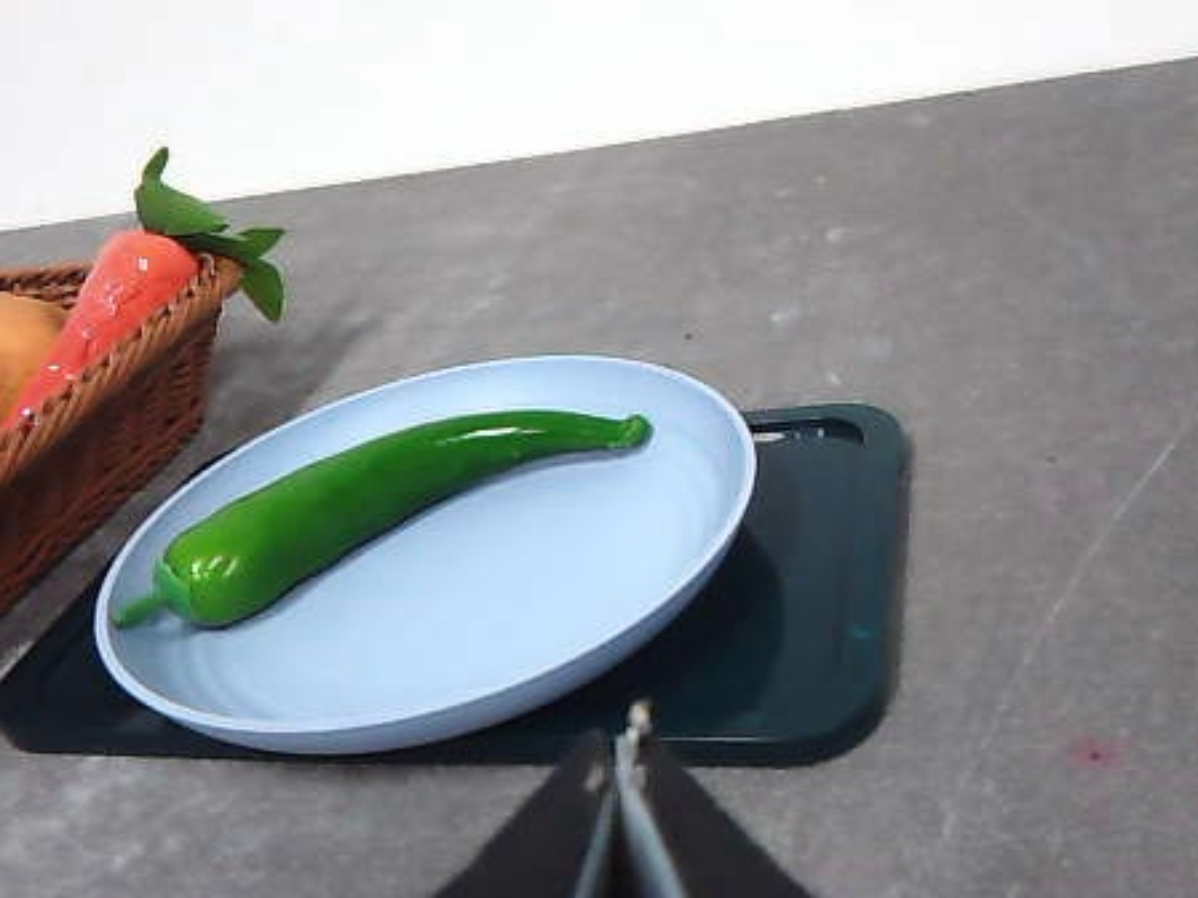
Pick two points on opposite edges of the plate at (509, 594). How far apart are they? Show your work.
Physical span ≈ 18.8 cm
Opposite edges: (108, 664), (753, 450)
Span in the image = √((753 − 108)² + (664 − 450)²) = 680 px
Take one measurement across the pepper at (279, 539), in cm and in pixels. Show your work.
Physical span ≈ 15.4 cm
Opposite edges: (118, 610), (571, 411)
Span in the image = √((571 − 118)² + (610 − 411)²) = 495 px
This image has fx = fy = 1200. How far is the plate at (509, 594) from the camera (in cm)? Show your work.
Distance = focal length × physical span ÷ span in the image = 1200 × 18.8 ÷ 680 = 33.2 cm
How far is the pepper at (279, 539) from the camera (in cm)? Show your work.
Distance = focal length × physical span ÷ span in the image = 1200 × 15.4 ÷ 495 = 37.3 cm
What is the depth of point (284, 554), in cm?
36.7
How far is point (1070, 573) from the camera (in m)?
0.324
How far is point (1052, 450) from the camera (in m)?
0.372
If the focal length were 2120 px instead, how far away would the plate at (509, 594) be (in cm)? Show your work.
Distance = focal length × physical span ÷ span in the image = 2120 × 18.8 ÷ 680 = 58.6 cm
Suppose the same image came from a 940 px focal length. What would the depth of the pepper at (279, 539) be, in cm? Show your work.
Distance = focal length × physical span ÷ span in the image = 940 × 15.4 ÷ 495 = 29.2 cm
